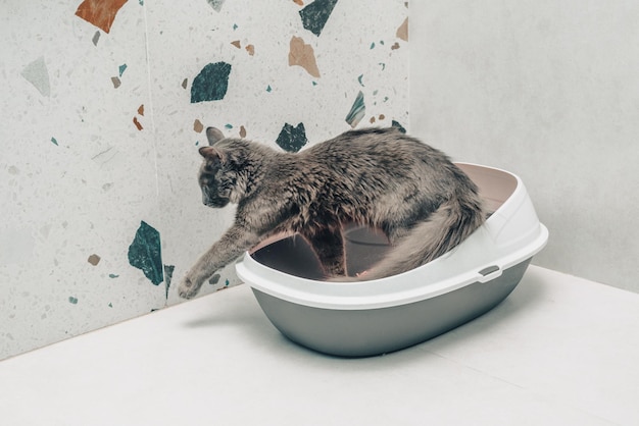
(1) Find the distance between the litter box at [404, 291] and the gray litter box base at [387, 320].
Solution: 0.05 meters
